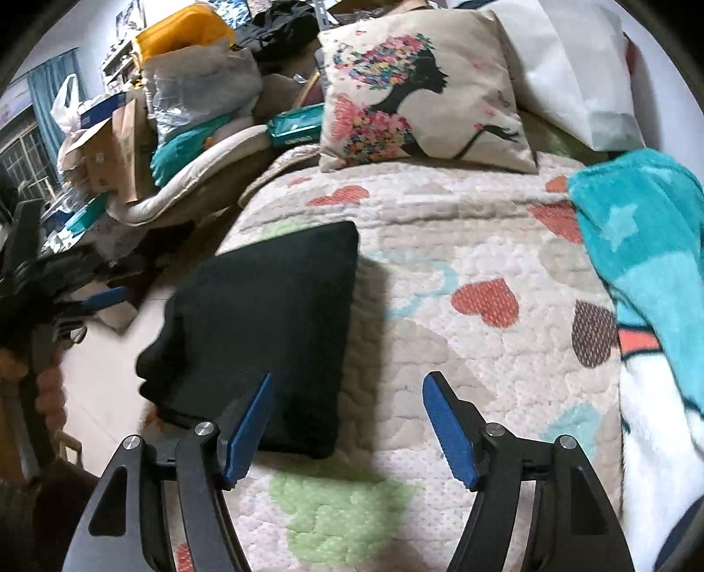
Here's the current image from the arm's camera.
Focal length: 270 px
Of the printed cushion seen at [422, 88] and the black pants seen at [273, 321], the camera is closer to the black pants.
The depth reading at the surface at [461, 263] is 26 centimetres.
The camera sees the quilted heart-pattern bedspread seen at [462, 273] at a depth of 25 centimetres.
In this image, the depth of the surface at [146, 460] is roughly 6 centimetres.
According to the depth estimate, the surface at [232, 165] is 50 centimetres from the camera.
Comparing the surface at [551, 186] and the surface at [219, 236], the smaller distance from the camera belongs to the surface at [551, 186].
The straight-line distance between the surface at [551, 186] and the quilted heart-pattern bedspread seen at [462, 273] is 25 centimetres.
